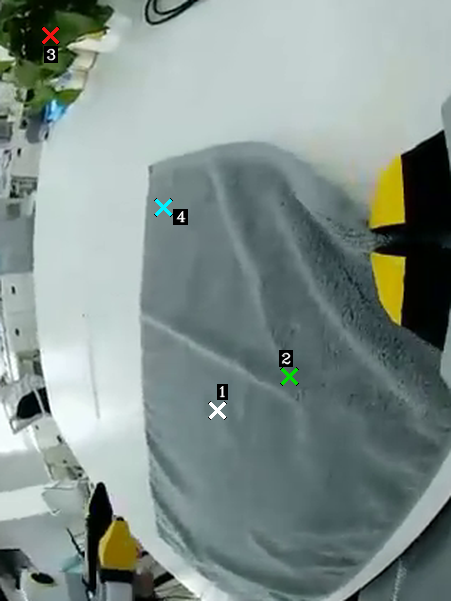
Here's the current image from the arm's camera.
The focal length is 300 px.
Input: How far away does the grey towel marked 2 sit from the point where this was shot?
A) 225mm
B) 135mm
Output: A) 225mm
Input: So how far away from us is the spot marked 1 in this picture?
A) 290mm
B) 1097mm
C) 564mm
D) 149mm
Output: A) 290mm
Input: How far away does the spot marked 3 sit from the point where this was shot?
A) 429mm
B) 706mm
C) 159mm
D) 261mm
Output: D) 261mm
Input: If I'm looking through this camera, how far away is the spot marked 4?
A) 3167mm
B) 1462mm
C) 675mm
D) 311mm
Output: D) 311mm
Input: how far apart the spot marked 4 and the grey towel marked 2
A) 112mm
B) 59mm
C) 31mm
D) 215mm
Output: D) 215mm
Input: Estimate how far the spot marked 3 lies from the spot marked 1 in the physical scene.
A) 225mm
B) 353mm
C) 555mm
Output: C) 555mm
